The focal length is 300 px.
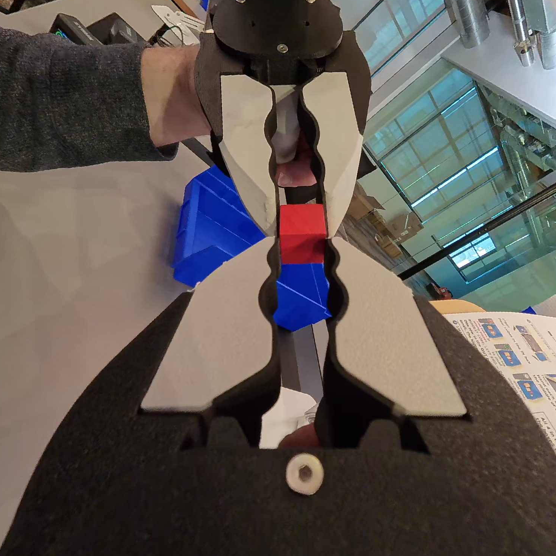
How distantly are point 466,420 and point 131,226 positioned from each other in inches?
18.73

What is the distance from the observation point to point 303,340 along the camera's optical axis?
63.3 centimetres

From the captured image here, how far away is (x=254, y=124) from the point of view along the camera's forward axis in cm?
14.9

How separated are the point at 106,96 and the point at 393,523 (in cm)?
31.5

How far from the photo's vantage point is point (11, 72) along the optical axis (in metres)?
0.242

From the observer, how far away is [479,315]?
43.5 centimetres

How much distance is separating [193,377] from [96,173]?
19.28 inches

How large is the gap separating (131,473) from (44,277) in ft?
1.155

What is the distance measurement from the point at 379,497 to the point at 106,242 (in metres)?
0.438

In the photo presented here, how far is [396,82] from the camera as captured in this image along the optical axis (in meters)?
4.532

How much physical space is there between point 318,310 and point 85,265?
0.349 m

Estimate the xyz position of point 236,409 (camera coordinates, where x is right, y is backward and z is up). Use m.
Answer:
(-0.009, -0.069, -0.029)

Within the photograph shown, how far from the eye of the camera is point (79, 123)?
0.259m

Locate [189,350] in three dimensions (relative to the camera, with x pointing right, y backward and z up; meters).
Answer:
(-0.021, -0.077, -0.018)

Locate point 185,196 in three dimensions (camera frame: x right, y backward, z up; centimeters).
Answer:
(-15.4, -52.3, 14.0)

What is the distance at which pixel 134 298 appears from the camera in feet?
1.301

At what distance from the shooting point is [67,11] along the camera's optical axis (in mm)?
704

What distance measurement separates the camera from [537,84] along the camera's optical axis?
2.907 meters
